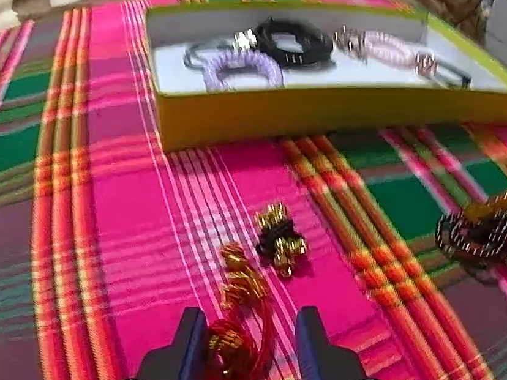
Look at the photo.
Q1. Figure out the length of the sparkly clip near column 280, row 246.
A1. 1.0 inches.

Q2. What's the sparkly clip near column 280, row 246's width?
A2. 0.7 inches.

